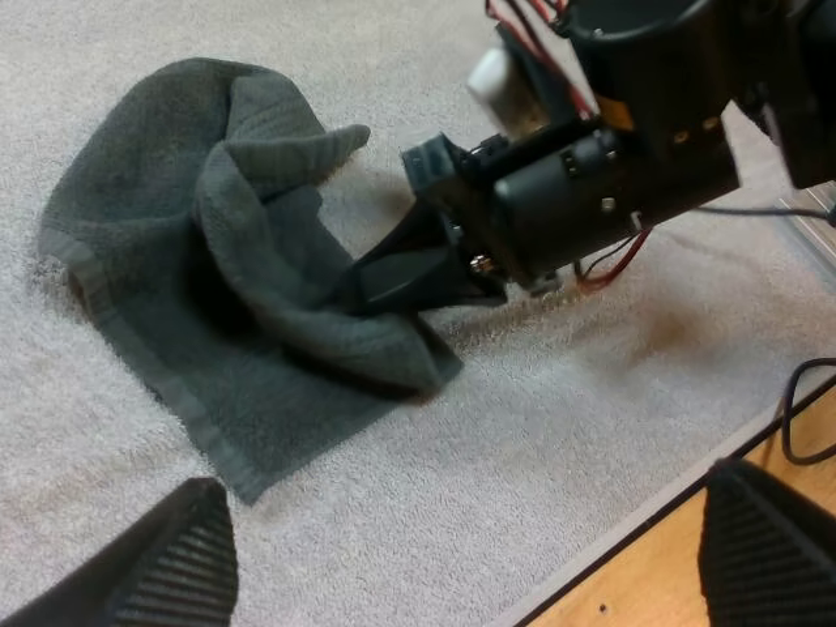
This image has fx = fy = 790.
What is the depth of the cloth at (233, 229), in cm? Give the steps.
Physical size ≈ 21.5 cm
Opposite edges: (131, 90), (373, 419)
Size in the image = sqrt((373 - 131)^2 + (419 - 90)^2) = 408 px
Distance from the camera = focal length * physical size / size in the image = 790 * 21.5 / 408 = 41.6 cm
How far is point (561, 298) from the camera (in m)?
0.49
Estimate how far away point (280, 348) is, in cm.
40.3
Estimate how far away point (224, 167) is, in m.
0.39
